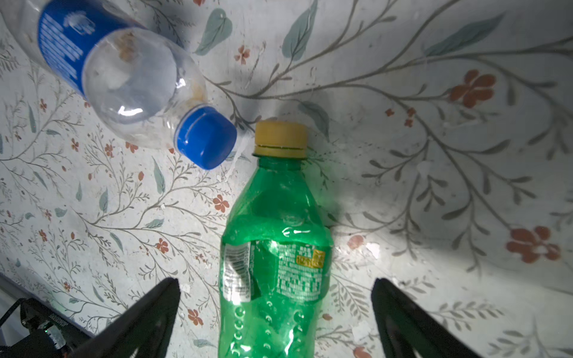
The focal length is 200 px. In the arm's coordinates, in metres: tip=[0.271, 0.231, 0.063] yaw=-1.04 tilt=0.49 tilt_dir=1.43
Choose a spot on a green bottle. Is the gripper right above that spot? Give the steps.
Green bottle: at (272, 248)
Spot straight below the gripper: (289, 262)
Offset right in the picture: about -0.010 m
Offset up in the picture: about 0.007 m
Picture right, in the arm's axes = (cos(yaw), sin(yaw)) = (cos(-1.04), sin(-1.04)) = (0.506, -0.862)
Picture up, in the arm's axes = (-sin(yaw), cos(yaw)) = (0.862, 0.506)
Move = offset right * picture right + offset up * picture up = -0.010 * (0.506, -0.862) + 0.007 * (0.862, 0.506) = (0.001, 0.012) m
New position = tip + move = (0.271, 0.231) + (0.001, 0.012) = (0.272, 0.243) m
Distance to move = sqrt(0.001^2 + 0.012^2) = 0.012 m
Lined up (within 0.02 m)? 0.012 < 0.02, so yes
